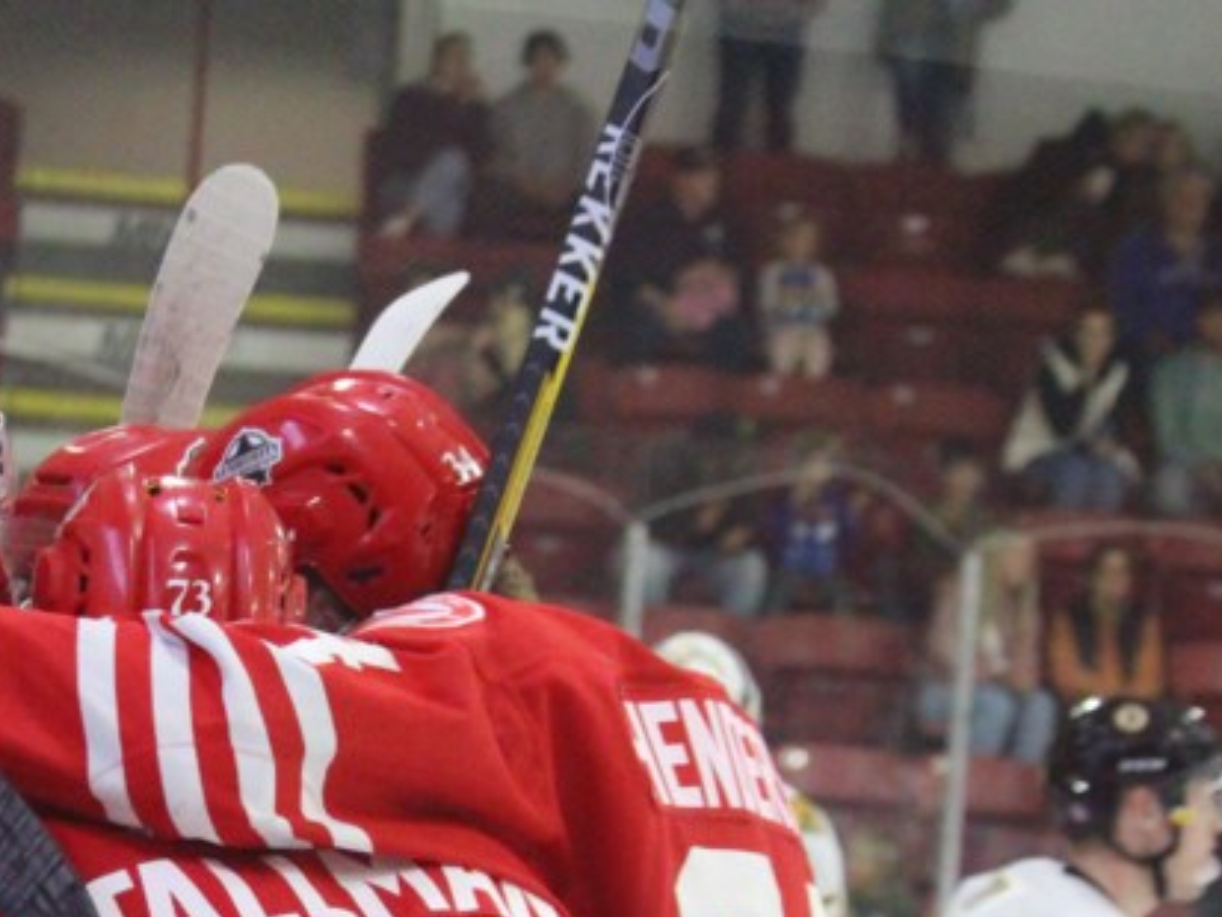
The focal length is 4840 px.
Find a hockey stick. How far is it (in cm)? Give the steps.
Pixel: (199, 297)
Endpoints: (149, 424), (250, 167)
Apparent size = √((250 − 149)² + (424 − 167)²) = 276 px
Physical size ≈ 28.1 cm
Depth = focal length × physical size ÷ apparent size = 4840 × 28.1 ÷ 276 = 492.8 cm
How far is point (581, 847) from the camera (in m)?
3.896
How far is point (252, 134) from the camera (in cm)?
527.3
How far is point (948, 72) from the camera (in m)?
6.142
